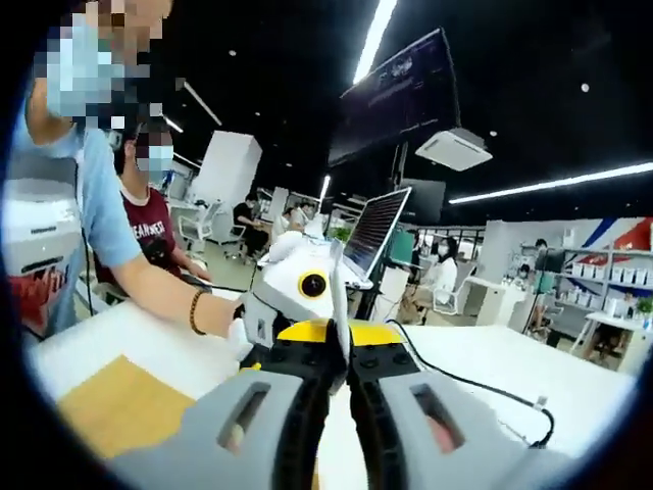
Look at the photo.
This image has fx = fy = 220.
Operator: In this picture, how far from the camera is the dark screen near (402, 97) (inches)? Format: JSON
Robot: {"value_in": 20.4}
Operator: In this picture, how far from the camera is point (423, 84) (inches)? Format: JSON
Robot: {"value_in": 17.5}
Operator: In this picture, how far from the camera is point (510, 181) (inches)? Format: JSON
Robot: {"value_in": 124.8}
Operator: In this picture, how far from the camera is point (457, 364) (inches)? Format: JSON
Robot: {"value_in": 13.8}
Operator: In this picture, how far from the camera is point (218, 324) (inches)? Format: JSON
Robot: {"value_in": 9.0}
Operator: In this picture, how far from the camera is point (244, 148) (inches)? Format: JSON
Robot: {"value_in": 169.9}
